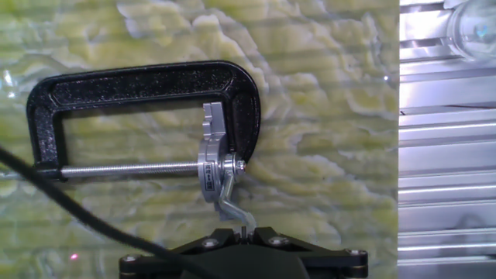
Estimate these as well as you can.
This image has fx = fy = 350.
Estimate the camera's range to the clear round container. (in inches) About 15.3 inches.
